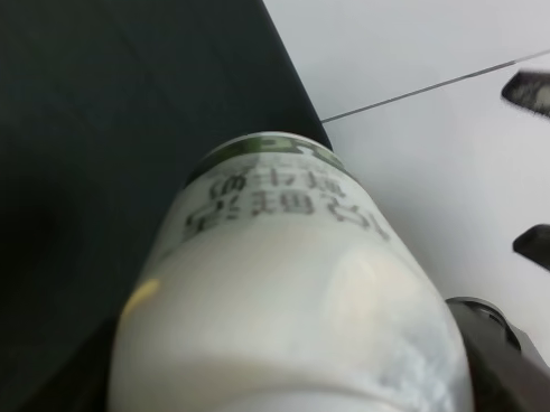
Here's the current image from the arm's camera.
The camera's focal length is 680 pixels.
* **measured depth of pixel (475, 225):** 69.2 centimeters
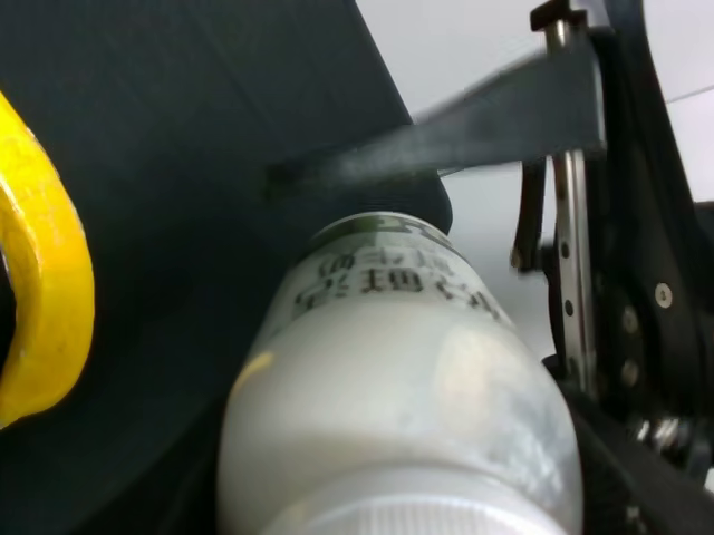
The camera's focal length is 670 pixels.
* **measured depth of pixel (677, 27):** 52.2 centimeters
